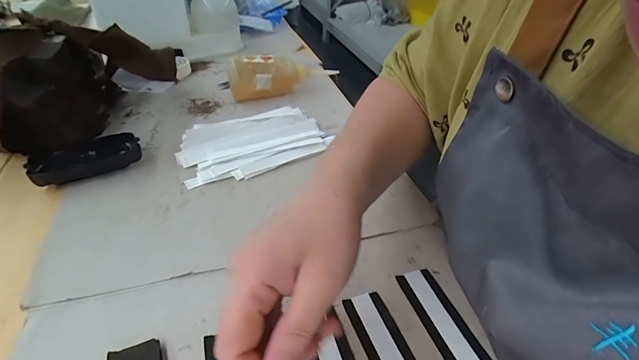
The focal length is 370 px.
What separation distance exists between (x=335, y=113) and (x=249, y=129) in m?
0.155

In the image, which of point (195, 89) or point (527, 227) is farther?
point (195, 89)

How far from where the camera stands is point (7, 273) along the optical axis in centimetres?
31.3

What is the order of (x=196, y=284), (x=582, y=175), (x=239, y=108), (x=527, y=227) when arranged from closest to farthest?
(x=582, y=175)
(x=527, y=227)
(x=196, y=284)
(x=239, y=108)

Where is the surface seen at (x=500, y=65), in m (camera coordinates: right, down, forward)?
(0.109, -0.069, 0.226)

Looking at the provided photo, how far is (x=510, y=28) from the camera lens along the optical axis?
23.6cm

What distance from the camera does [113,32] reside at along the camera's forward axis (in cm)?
48.6

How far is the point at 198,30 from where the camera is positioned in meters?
0.718

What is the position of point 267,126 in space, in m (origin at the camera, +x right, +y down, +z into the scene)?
(-0.067, -0.069, 0.484)

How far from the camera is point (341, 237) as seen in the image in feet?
0.678

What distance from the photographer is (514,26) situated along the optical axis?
234mm

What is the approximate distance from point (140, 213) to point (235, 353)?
0.252 metres

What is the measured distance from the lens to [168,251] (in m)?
0.340

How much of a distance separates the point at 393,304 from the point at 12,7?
109.6cm

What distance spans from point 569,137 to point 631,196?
0.117ft

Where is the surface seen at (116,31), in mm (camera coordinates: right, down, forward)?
(-268, -196, 494)

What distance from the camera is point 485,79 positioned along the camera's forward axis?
0.242 meters

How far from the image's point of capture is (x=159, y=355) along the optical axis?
0.260 metres

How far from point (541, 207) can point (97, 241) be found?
35.5 centimetres

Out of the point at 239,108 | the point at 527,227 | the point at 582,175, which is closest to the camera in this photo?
the point at 582,175

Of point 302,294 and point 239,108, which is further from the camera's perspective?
point 239,108

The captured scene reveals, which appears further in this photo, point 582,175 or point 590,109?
point 590,109

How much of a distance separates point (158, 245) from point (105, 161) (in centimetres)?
14.3
